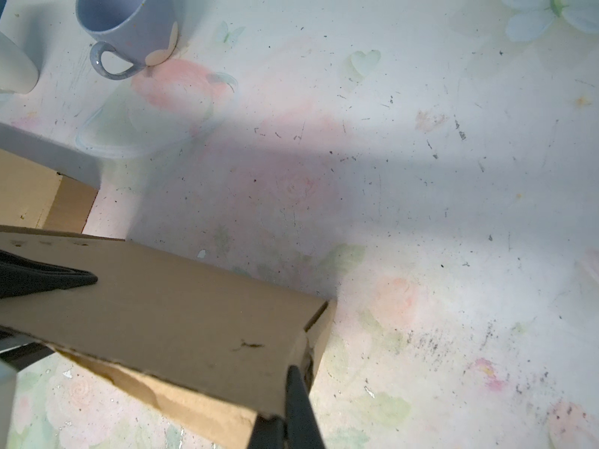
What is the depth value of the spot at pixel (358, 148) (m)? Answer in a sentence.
The depth is 0.296 meters.
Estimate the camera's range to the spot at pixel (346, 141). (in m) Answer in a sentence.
It's roughly 0.300 meters from the lens.
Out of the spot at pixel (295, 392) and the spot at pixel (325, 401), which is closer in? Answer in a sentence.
The spot at pixel (295, 392) is closer to the camera.
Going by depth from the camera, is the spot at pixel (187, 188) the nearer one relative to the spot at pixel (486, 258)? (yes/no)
No.
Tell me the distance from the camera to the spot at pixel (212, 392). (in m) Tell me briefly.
0.072 meters from the camera.
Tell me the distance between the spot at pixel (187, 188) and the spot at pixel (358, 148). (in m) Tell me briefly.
Somewhere around 0.219 meters.
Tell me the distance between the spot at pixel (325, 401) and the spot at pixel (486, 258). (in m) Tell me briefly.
Straight line: 0.203 meters.
